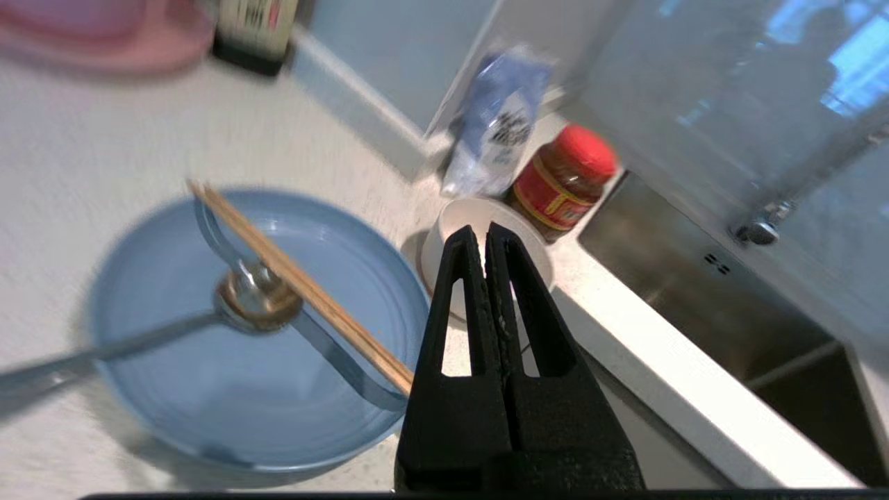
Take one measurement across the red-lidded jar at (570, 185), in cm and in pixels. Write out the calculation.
True span ≈ 8.4 cm
Edge pixels: (535, 153), (593, 206)
Span in the image = √((593 - 535)² + (206 - 153)²) = 79 px
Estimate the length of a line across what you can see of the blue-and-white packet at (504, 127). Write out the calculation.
True span ≈ 8.0 cm
Edge pixels: (462, 115), (531, 136)
Span in the image = √((531 - 462)² + (136 - 115)²) = 72 px
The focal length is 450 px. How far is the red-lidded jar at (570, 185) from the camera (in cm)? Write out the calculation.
Depth = focal length × true span / span in the image = 450 × 8.4 / 79 = 47.8 cm
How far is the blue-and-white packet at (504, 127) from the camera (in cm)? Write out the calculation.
Depth = focal length × true span / span in the image = 450 × 8.0 / 72 = 50.0 cm
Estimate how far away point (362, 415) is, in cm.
27.3
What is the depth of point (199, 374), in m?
0.250
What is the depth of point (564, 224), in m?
0.483
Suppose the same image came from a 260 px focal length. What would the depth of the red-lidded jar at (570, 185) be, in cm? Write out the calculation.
Depth = focal length × true span / span in the image = 260 × 8.4 / 79 = 27.6 cm
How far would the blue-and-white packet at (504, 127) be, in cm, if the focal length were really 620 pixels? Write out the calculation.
Depth = focal length × true span / span in the image = 620 × 8.0 / 72 = 68.9 cm
